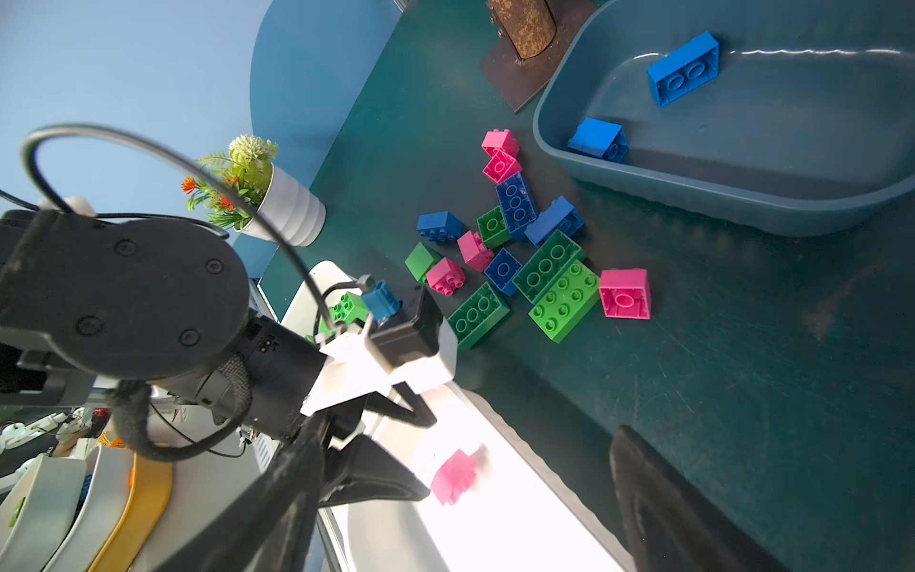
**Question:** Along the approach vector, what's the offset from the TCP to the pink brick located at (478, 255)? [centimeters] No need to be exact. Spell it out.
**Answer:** twenty-four centimetres

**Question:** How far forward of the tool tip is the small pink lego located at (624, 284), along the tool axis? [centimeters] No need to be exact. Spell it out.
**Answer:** fourteen centimetres

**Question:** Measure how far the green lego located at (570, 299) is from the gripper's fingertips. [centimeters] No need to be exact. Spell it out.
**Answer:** twenty centimetres

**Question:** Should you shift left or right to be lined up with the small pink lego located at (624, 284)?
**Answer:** right

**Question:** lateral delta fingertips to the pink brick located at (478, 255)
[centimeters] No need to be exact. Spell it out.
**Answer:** two centimetres to the right

